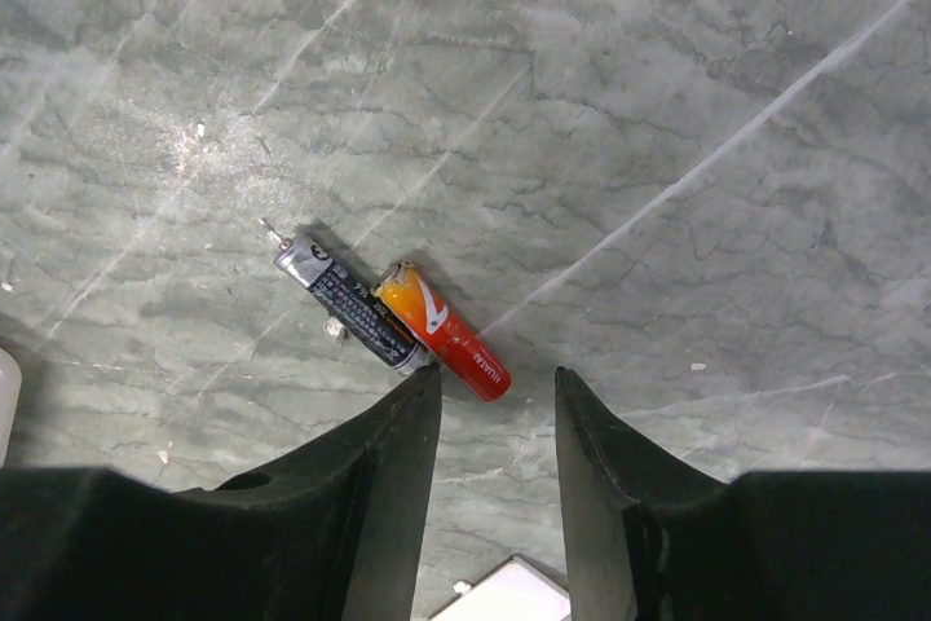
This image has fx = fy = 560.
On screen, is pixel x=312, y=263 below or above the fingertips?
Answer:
Above.
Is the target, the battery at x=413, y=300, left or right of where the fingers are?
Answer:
Left.
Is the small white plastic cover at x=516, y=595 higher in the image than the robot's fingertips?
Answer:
No.
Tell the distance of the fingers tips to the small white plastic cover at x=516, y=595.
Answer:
~3.8 in.
